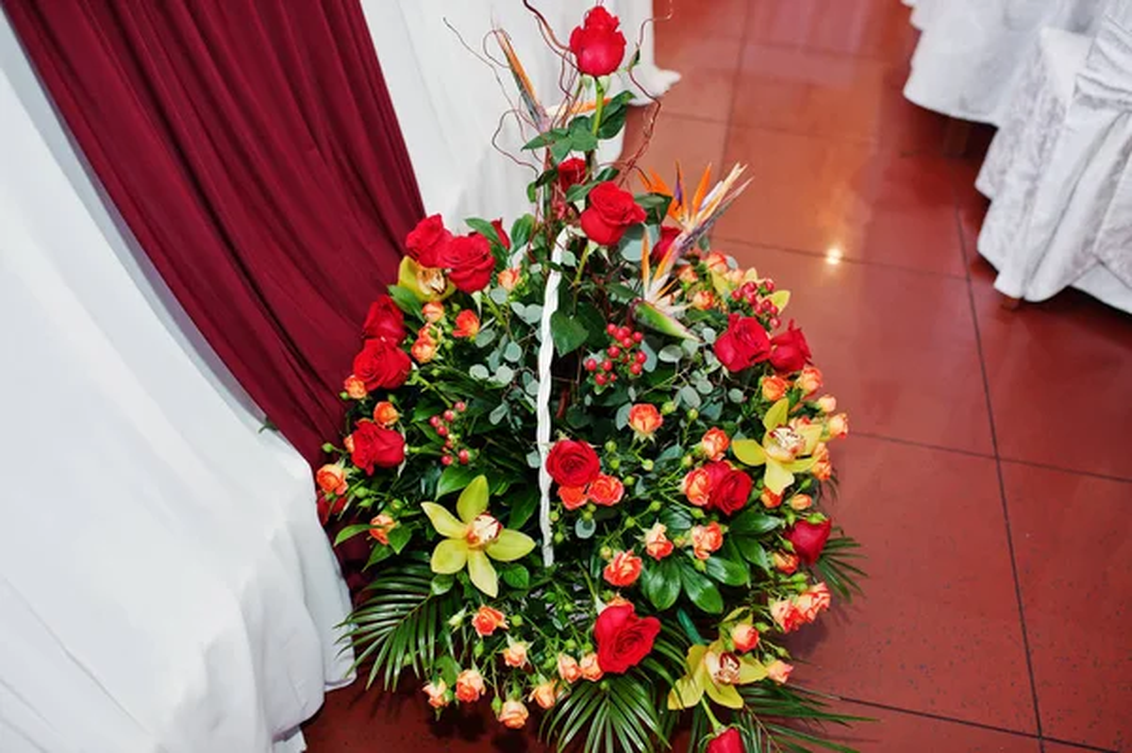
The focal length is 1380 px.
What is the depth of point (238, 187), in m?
1.29
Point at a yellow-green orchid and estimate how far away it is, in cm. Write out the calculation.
Position in the image: (474, 538)
Opposite edges: (432, 502), (499, 593)
Size in the image = √((499 - 432)² + (593 - 502)²) = 113 px
True size ≈ 10.7 cm
Distance from the camera = focal length · true size / size in the image = 1380 · 10.7 / 113 = 130.7 cm
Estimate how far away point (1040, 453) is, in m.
1.82
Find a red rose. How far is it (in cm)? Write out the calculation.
Position in the image: (623, 638)
Opposite edges: (606, 670), (634, 610)
Size in the image = √((634 - 606)² + (670 - 610)²) = 66 px
True size ≈ 6.1 cm
Distance from the camera = focal length · true size / size in the image = 1380 · 6.1 / 66 = 127.5 cm
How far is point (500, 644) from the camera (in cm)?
133.6
